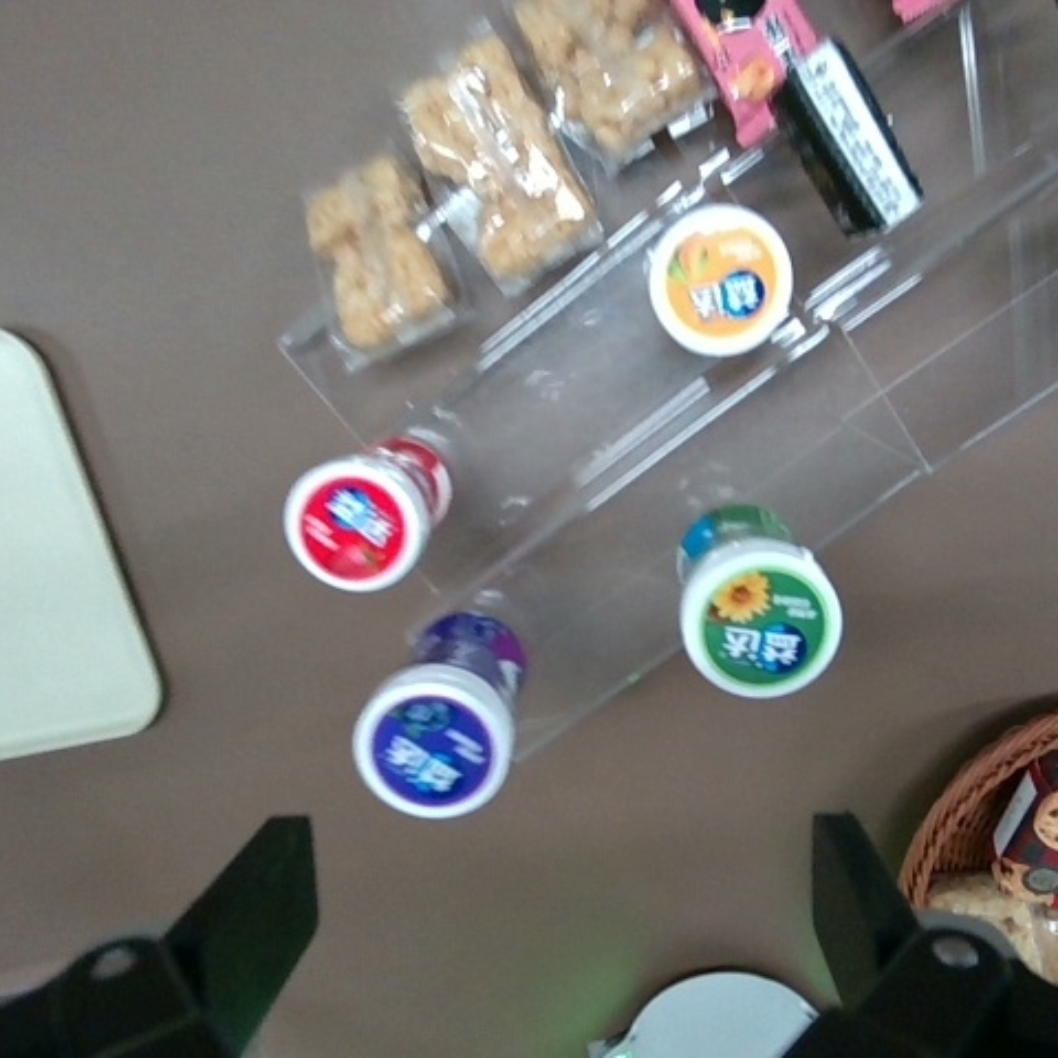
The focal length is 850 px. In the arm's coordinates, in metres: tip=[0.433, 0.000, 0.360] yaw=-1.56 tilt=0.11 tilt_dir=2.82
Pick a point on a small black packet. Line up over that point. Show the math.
Small black packet: pixel (832, 120)
Where the gripper would land: (633, 475)
Gap right in the image ≈ 0.086 m
Gap up in the image ≈ 0.166 m
Image right, in the arm's axes = (cos(yaw), sin(yaw)) = (cos(-1.56), sin(-1.56)) = (0.011, -1.000)
Image up, in the arm's axes = (-sin(yaw), cos(yaw)) = (1.000, 0.011)
Move = gap right × image right + gap up × image up = 0.086 × (0.011, -1.000) + 0.166 × (1.000, 0.011) = (0.167, -0.084) m
New position = tip + move = (0.433, 0.000) + (0.167, -0.084) = (0.600, -0.084) m
Length of the move = √(0.167² + (-0.084)²) = 0.187 m
Lined up before the move (within 0.02 m)? 0.187 ≥ 0.02, so no
